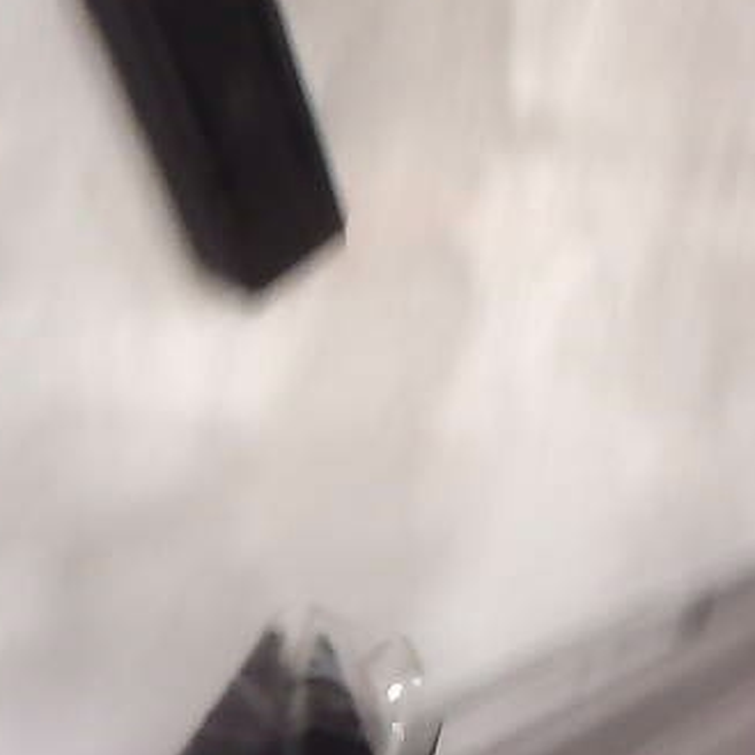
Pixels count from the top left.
Going by the picture, should the black eraser be shifted right or left to make it more off-centre?
A: left B: right
A: left
If the camera image were accidentally flipped horizontally once, which side of the gripper would the black eraser be on, right or left?
A: left B: right
B: right
